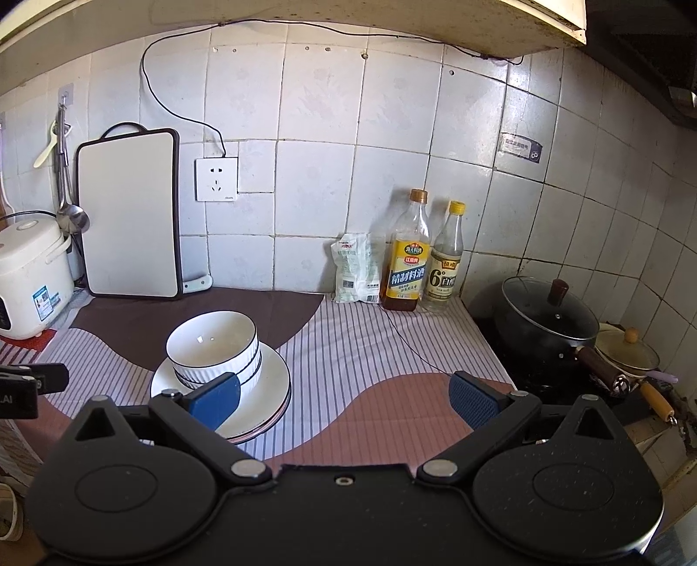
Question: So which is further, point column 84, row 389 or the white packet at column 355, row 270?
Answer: That's the white packet at column 355, row 270.

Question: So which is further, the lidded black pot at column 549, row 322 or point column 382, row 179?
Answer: That's point column 382, row 179.

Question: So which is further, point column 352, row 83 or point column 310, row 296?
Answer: That's point column 310, row 296.

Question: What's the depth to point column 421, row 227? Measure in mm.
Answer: Somewhere near 637 mm.

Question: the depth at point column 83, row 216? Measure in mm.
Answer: That's 526 mm.

